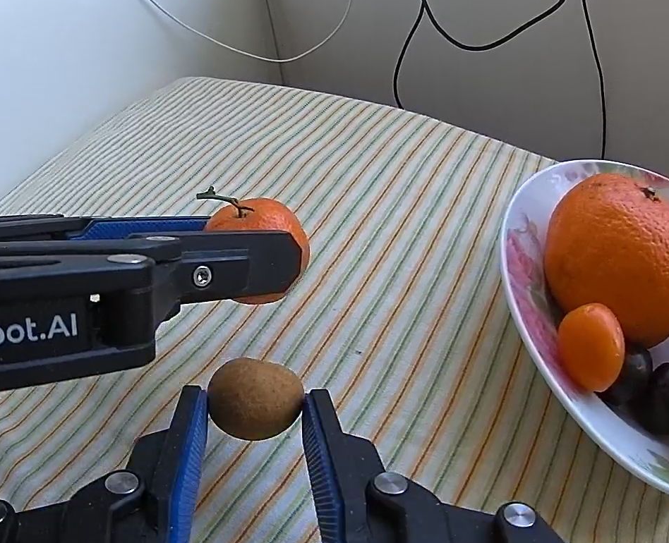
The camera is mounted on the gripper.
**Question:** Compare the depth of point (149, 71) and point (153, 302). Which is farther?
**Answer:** Point (149, 71)

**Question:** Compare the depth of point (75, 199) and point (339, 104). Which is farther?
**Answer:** Point (339, 104)

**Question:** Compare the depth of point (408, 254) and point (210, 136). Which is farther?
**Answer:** Point (210, 136)

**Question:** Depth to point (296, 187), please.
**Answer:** Approx. 9.8 inches

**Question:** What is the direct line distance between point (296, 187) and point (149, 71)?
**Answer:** Approx. 10.4 inches

